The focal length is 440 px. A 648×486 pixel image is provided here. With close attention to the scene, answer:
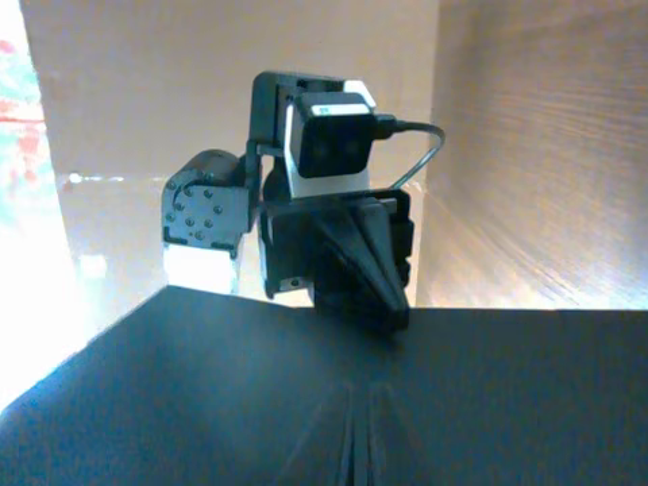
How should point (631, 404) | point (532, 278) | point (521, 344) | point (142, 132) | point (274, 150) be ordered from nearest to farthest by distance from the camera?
point (631, 404)
point (521, 344)
point (274, 150)
point (532, 278)
point (142, 132)

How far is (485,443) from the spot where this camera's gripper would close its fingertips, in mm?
76

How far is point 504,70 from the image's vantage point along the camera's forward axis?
0.53 metres

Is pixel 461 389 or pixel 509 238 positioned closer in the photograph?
pixel 461 389

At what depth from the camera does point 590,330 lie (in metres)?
0.25

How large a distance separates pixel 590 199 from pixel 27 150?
2516 mm

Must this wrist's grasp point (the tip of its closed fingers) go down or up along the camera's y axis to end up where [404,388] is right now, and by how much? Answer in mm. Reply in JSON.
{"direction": "down", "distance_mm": 25}

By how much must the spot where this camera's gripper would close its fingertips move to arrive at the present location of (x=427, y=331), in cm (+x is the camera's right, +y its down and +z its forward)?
(4.8, 1.3, 13.9)

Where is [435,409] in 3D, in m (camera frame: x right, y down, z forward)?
(0.042, 0.063, 0.162)

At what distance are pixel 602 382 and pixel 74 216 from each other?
0.96 meters

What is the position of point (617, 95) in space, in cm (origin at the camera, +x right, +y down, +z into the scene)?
(23.7, -11.9, 33.1)

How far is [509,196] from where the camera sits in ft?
1.71

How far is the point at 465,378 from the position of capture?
0.612ft

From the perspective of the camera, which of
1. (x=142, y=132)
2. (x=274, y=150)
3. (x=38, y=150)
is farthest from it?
(x=38, y=150)

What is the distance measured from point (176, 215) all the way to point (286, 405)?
0.22m

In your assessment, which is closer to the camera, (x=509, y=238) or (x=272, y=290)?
(x=272, y=290)

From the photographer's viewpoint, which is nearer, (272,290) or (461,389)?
(461,389)

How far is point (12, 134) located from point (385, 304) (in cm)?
253.9

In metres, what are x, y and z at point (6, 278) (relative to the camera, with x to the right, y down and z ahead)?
(-1.639, 0.185, 2.396)

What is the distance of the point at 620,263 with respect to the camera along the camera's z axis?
0.33 meters

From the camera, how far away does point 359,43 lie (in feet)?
2.68

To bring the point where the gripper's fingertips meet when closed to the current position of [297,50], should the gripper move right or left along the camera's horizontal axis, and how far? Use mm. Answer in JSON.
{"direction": "left", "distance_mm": 55}

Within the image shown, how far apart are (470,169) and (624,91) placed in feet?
1.07

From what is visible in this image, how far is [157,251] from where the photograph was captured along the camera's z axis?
0.93 metres

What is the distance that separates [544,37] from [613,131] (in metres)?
0.16

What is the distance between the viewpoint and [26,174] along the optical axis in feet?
7.38

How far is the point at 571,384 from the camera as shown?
7.30 inches
